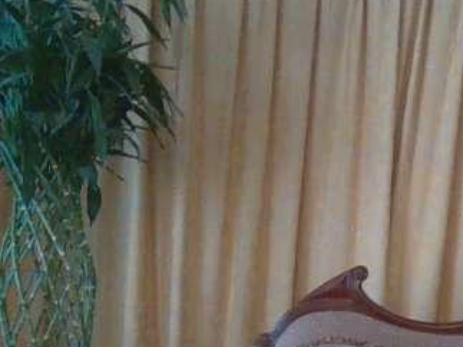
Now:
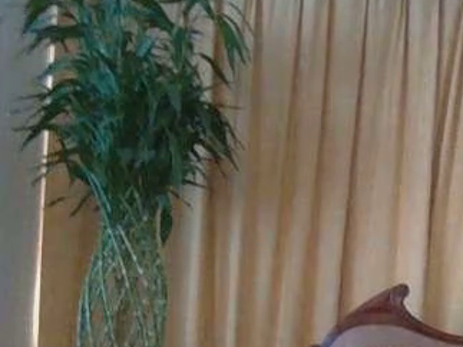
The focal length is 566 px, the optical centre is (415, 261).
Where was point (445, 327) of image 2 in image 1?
[407, 313]
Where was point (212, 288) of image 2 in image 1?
[153, 272]
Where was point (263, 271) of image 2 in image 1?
[209, 253]
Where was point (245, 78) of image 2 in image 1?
[185, 37]
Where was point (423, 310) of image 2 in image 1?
[385, 294]
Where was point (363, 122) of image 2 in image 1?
[318, 89]
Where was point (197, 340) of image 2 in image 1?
[136, 329]
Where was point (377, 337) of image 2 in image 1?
[333, 325]
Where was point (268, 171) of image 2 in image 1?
[214, 142]
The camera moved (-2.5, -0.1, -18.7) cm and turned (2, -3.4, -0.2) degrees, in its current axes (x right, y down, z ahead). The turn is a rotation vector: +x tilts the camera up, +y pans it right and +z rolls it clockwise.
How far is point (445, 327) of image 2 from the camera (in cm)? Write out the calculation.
Match in image 1: (407, 313)
Lens distortion: small
Without the rotation = (407, 313) rotated by (-2, 3.4, 0.2) degrees = (440, 333)
Parallax in y = 333 - 327 = 6 px, too small to triangulate
Depth ~ 270.4 cm
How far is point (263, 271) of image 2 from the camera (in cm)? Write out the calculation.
Match in image 1: (209, 253)
Lens distortion: small
Without the rotation = (209, 253) rotated by (-2, 3.4, 0.2) degrees = (246, 272)
Parallax in x = 246 - 263 = -17 px
Pixels from centre = 246 - 415 = -169 px
Depth = (focal length * move right - pixels from centre * move ahead) / parallax = (566 * (-2.5) - (-169) * (-18.7)) / (-17) = (-1415 - 3160.3) / (-17) = -4575.3 / (-17) = 269.1 cm
